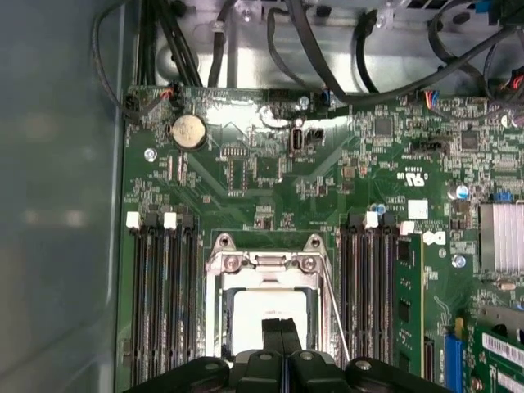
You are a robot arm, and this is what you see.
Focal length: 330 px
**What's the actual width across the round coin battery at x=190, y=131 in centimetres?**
approx. 2.2 centimeters

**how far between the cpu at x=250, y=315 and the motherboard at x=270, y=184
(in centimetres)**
approx. 7.9 centimeters

